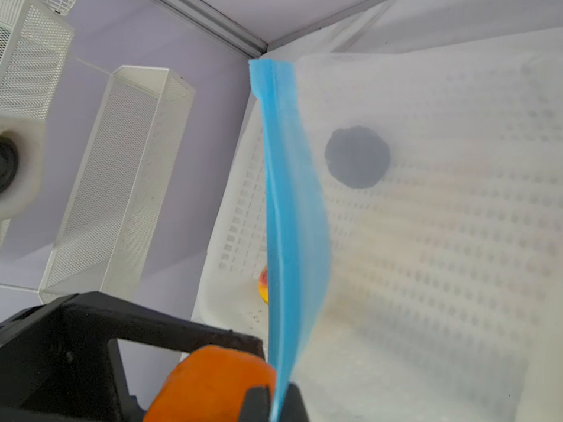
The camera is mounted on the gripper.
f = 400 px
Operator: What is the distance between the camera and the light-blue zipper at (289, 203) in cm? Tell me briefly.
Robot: 8.1 cm or so.
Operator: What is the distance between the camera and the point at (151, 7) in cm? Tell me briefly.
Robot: 64.9 cm or so.
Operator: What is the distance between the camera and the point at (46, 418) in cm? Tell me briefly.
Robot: 9.7 cm or so.
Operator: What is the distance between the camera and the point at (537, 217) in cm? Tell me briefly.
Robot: 30.2 cm or so.
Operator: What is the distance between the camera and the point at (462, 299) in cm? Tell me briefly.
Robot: 33.2 cm or so.
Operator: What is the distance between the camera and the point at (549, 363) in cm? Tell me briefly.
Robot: 28.1 cm or so.
